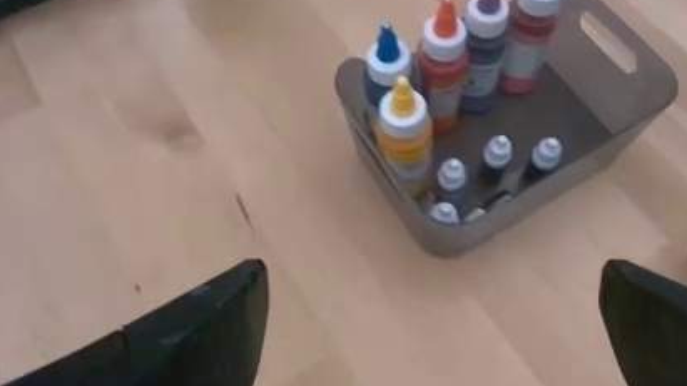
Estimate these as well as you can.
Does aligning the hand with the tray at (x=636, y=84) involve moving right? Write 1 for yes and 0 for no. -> 1
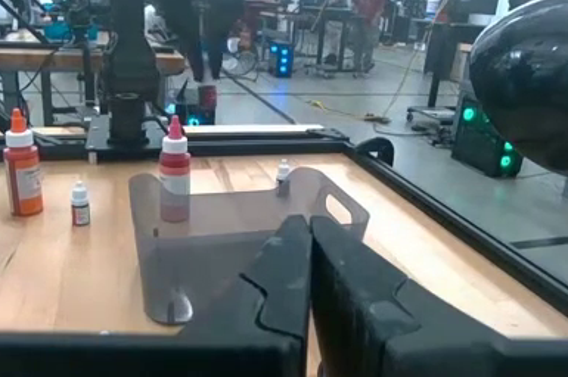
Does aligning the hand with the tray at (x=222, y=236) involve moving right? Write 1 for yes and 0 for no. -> 0
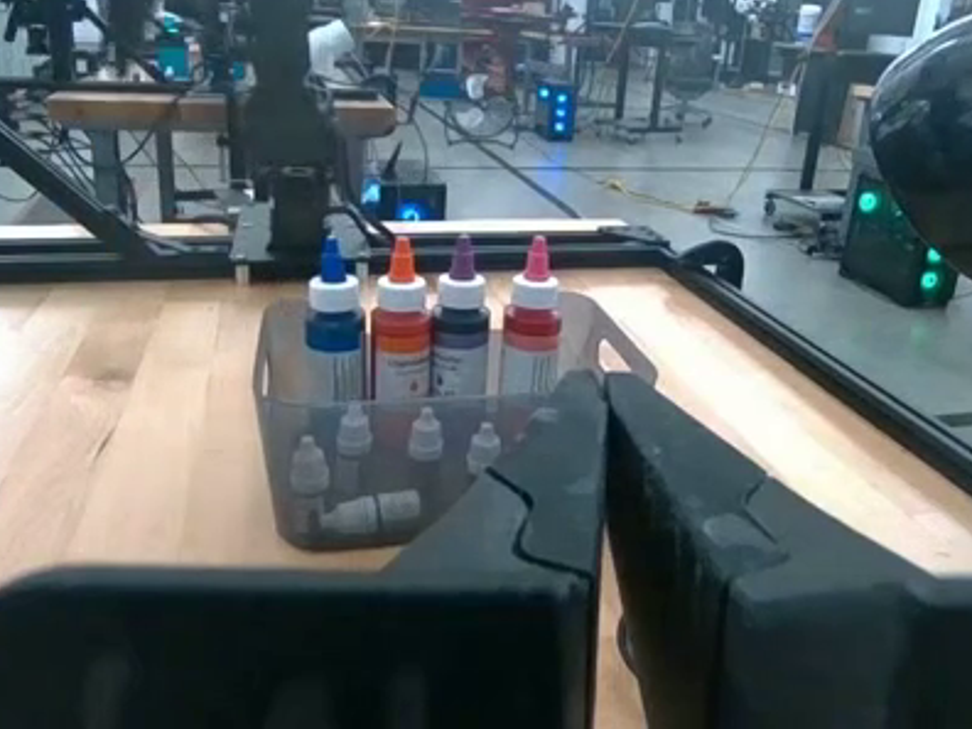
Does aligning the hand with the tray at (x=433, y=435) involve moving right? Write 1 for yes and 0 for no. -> 0
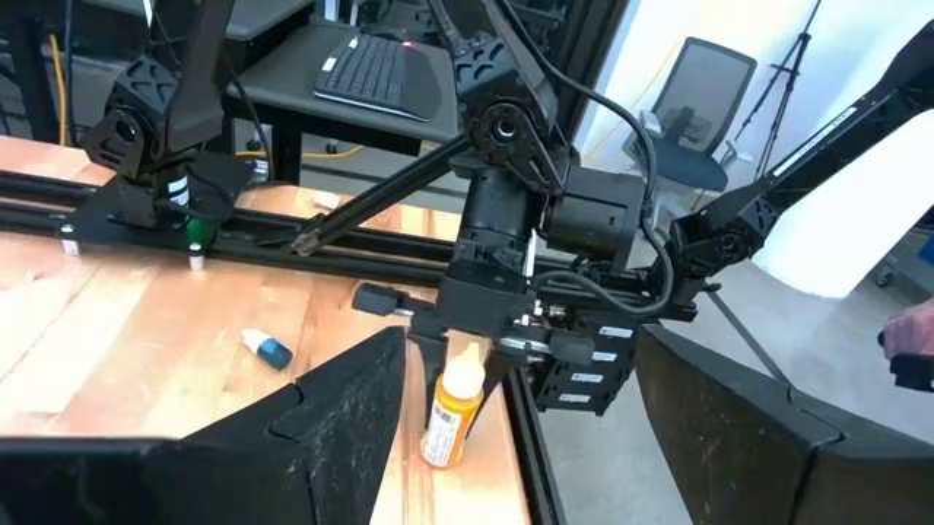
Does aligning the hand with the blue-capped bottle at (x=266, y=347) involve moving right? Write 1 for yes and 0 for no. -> 0
